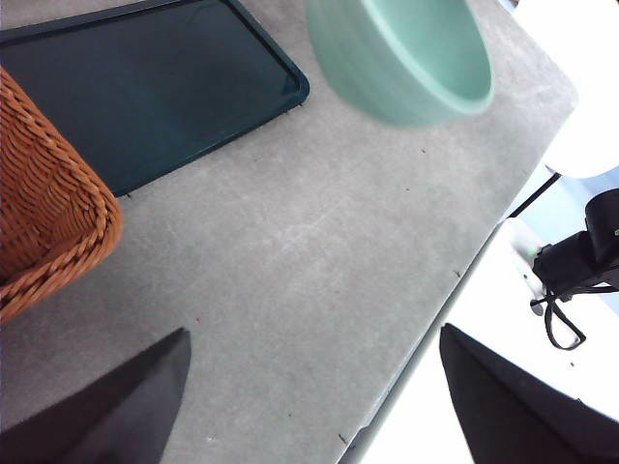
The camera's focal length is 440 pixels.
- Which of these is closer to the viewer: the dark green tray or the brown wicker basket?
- the brown wicker basket
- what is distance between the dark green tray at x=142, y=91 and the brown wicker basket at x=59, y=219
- ~15.7cm
